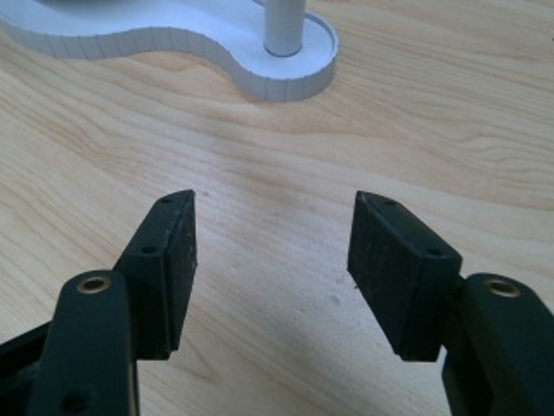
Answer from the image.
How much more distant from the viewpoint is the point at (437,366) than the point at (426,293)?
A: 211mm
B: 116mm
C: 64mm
C
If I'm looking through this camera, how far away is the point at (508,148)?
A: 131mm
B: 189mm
B
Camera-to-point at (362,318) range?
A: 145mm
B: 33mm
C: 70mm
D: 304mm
A
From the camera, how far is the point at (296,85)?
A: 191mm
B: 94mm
A
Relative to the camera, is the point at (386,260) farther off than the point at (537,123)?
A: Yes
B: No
B
